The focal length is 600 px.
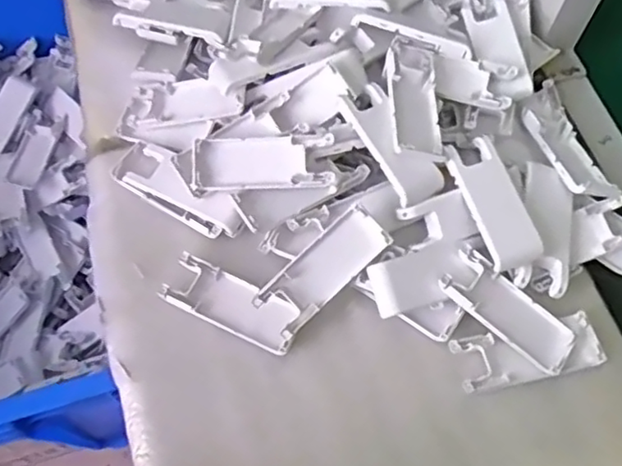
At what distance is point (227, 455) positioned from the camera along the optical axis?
0.393 meters

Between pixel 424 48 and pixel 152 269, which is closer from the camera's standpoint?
pixel 152 269

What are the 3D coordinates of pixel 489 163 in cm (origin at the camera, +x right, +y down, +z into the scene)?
(13.3, -5.2, 44.6)

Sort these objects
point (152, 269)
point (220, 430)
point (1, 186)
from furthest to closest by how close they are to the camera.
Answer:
1. point (1, 186)
2. point (152, 269)
3. point (220, 430)

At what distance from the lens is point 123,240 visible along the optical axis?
465 mm

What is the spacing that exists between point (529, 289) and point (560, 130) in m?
0.144

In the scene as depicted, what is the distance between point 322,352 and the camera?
1.398ft

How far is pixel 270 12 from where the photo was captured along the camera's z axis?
52.0cm

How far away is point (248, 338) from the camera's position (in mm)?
438

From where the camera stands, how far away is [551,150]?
47.1 cm

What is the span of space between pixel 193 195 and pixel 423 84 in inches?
7.95

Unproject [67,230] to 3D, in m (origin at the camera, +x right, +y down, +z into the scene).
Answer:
(-0.286, -0.003, 0.701)

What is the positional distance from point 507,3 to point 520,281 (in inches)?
10.30

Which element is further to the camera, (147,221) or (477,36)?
(477,36)

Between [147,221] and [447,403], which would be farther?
[147,221]

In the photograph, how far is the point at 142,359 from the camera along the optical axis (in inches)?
16.65

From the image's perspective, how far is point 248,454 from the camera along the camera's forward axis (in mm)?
393

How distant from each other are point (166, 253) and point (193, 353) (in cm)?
7.9

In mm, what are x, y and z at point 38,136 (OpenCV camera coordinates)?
(-326, -116, 716)

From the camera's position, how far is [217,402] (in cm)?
41.3

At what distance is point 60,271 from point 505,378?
1.634 ft

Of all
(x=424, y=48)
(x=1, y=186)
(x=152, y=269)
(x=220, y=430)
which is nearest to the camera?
(x=220, y=430)

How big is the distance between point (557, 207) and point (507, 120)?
87mm
